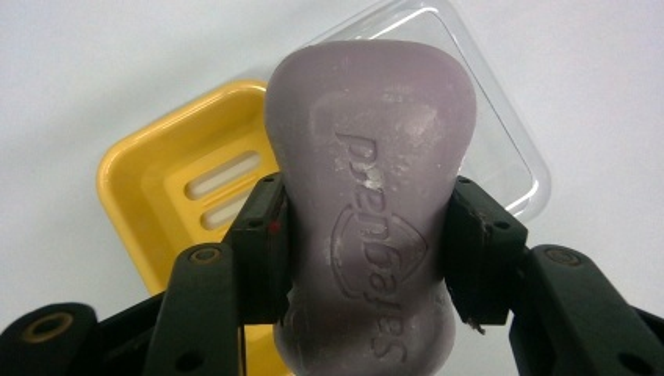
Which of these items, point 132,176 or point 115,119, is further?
point 115,119

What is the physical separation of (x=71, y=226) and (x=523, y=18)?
270 mm

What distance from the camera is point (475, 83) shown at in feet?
0.606

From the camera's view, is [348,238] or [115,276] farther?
[115,276]

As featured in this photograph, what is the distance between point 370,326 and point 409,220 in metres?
0.027

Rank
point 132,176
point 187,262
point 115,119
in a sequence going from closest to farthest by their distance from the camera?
point 187,262 < point 132,176 < point 115,119

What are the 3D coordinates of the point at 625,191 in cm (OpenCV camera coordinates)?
(16.3, 0.2, 18.7)

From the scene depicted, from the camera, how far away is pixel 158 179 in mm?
168

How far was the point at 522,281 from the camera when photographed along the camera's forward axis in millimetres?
71

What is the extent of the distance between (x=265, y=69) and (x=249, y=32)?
22 millimetres

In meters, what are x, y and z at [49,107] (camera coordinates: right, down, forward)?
(-0.151, -0.043, 0.180)

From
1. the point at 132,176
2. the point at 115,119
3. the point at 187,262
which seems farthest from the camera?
the point at 115,119

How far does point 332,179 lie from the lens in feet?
0.256

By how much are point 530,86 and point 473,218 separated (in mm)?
147

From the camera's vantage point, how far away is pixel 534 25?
0.185 m

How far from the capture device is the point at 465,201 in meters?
0.082

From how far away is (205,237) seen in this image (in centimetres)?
17.2

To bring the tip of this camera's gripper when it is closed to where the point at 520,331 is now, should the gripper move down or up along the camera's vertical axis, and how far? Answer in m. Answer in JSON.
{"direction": "down", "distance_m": 0.023}

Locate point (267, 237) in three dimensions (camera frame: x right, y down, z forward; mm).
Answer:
(-14, 10, 72)

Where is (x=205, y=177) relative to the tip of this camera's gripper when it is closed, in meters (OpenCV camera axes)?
(-0.074, -0.013, 0.059)

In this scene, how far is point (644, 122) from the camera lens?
7.35 inches

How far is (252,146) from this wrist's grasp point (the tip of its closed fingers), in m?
0.082

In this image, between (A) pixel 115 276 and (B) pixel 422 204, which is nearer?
(B) pixel 422 204

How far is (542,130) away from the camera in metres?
0.186

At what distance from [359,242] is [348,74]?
39mm

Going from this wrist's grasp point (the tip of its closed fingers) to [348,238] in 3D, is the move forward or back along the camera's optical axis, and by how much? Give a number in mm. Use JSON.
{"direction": "back", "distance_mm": 35}

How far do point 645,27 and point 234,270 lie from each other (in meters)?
0.249
